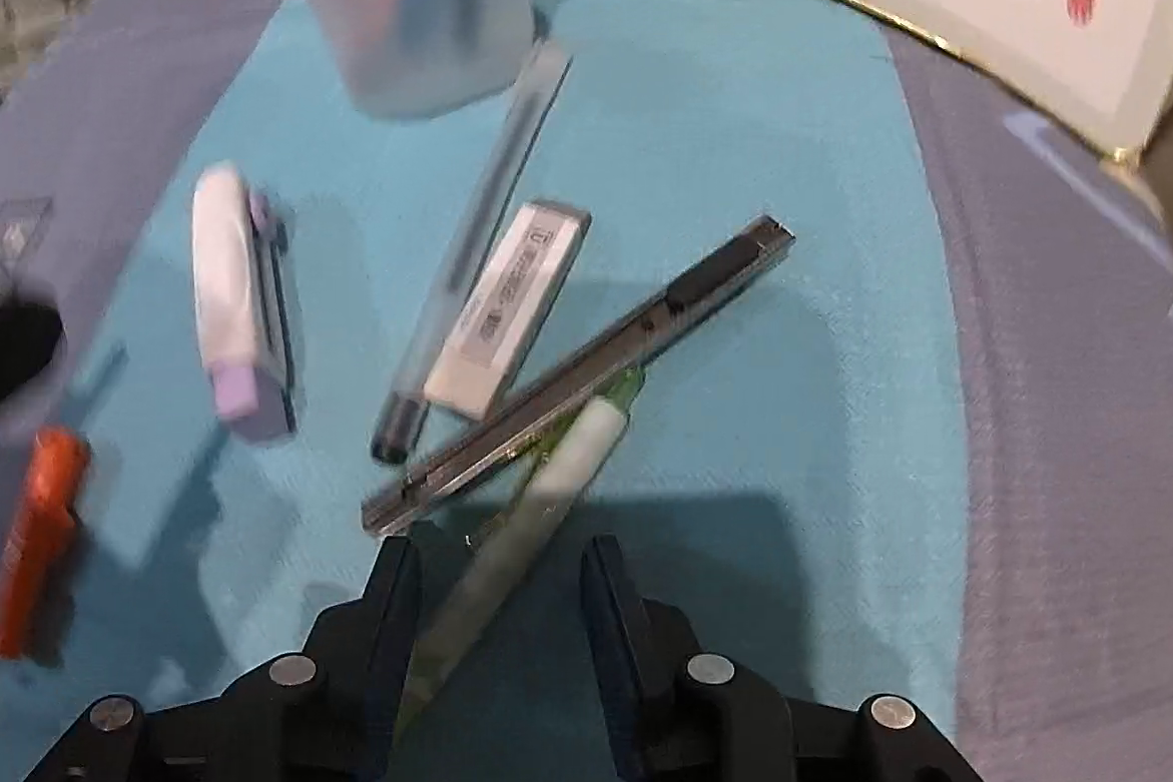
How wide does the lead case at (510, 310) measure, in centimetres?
Around 1.8 centimetres, I'd say.

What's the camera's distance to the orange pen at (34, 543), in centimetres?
Maybe 12.7 centimetres.

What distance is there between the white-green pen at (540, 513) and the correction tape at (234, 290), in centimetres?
8.6 centimetres or so.

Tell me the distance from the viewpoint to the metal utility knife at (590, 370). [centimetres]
Roughly 13.3 centimetres.

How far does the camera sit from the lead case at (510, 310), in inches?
It's roughly 5.5 inches from the lens.

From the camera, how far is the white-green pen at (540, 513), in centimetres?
It's about 12.5 centimetres away.

